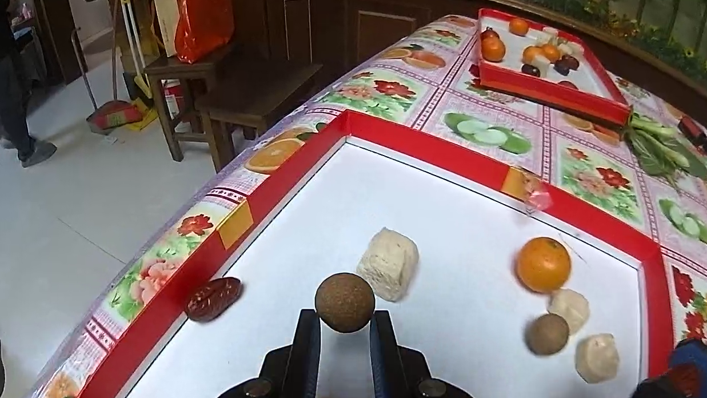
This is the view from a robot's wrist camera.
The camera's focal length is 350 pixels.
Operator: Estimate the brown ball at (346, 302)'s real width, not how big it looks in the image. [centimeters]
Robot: about 2.1 centimetres
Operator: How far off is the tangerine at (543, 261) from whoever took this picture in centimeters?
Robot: about 16.9 centimetres
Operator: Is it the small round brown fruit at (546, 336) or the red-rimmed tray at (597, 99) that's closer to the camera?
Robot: the small round brown fruit
